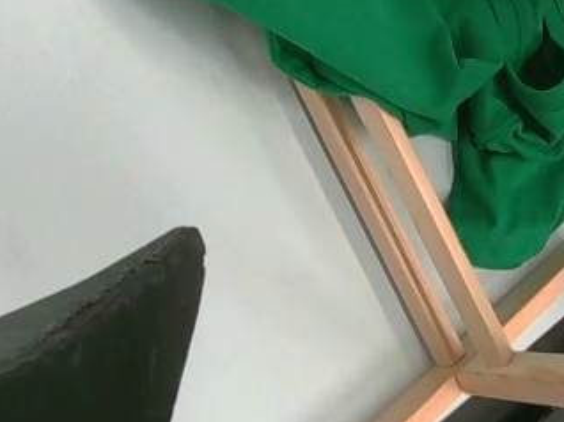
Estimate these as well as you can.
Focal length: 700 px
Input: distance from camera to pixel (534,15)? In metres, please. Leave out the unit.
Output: 0.389
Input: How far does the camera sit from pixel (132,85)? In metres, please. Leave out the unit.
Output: 0.321
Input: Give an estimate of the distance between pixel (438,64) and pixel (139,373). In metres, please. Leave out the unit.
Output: 0.241
